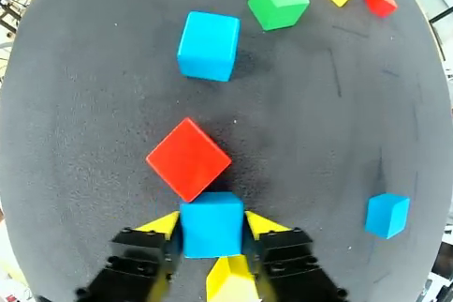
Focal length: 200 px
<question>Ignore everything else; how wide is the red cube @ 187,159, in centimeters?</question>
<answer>about 3.0 centimeters</answer>
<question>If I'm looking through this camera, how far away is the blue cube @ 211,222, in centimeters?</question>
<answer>about 8.7 centimeters</answer>
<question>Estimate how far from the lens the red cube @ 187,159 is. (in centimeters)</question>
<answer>about 8.9 centimeters</answer>
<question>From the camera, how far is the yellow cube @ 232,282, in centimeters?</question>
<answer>about 8.6 centimeters</answer>
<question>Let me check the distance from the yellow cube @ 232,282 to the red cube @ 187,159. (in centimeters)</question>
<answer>about 7.0 centimeters</answer>
